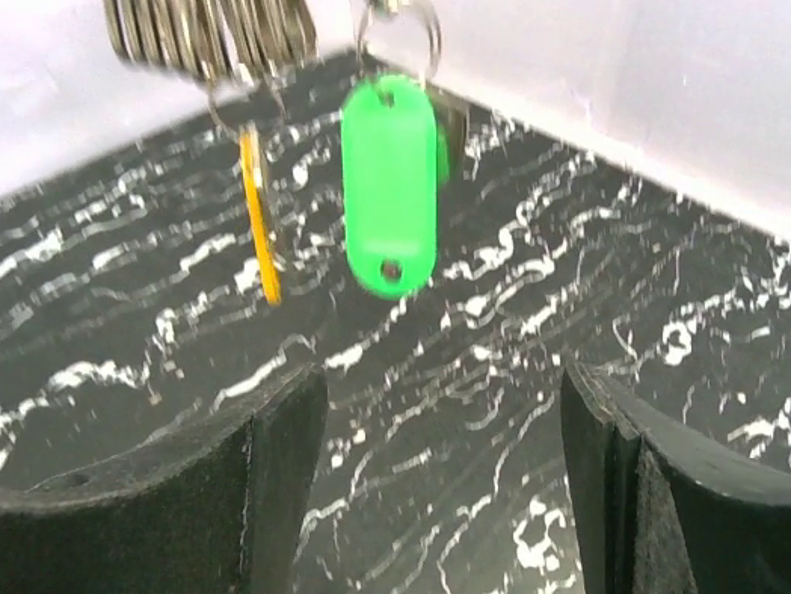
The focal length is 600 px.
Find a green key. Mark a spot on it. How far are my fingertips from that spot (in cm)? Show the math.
Where the fingertips would meet: at (442, 373), depth ~ 14.9 cm
Green key: at (388, 126), depth ~ 12.6 cm
Forward = object depth - fingertip depth = 12.6 - 14.9 = -2.3 cm
Right of the fingertips ~ -1.0 cm
Down from the fingertips ~ -5.5 cm
Total distance = sqrt(forward**2 + right**2 + down**2) = sqrt((-2.3)**2 + (-1.0)**2 + (-5.5)**2) = 6.0 cm
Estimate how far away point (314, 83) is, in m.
0.718
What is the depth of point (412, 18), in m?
0.726
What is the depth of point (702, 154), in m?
0.588
